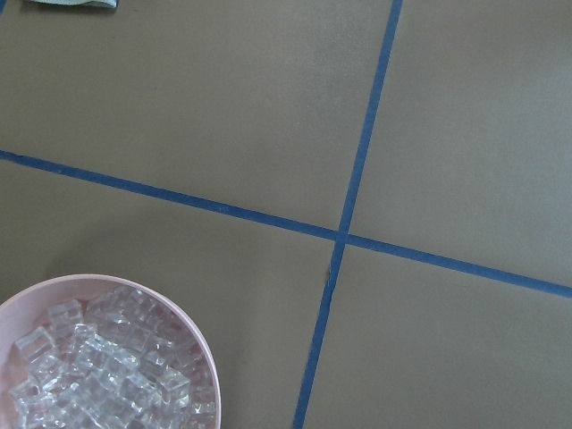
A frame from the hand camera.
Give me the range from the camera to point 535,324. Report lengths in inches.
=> Around 16 inches.
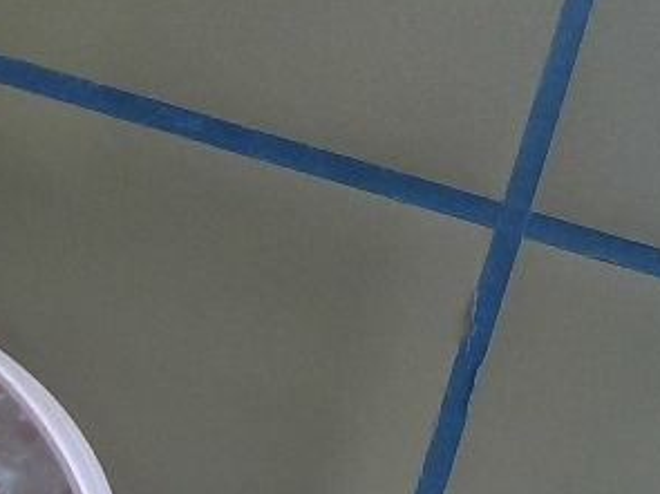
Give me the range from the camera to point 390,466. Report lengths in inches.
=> Around 14 inches.
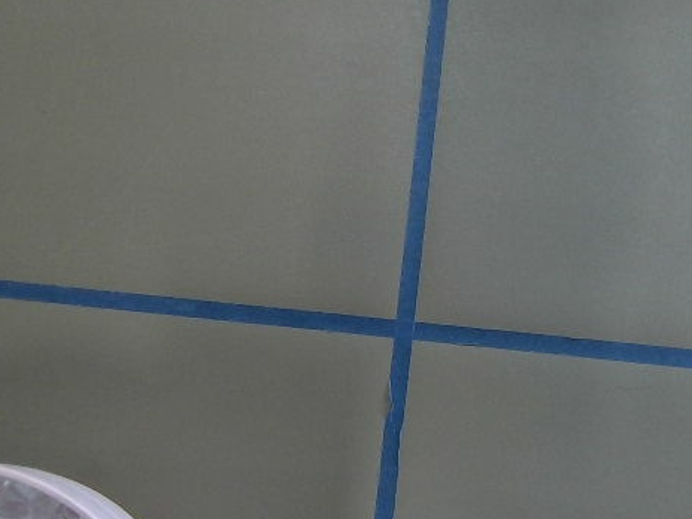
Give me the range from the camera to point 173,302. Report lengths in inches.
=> Around 15 inches.
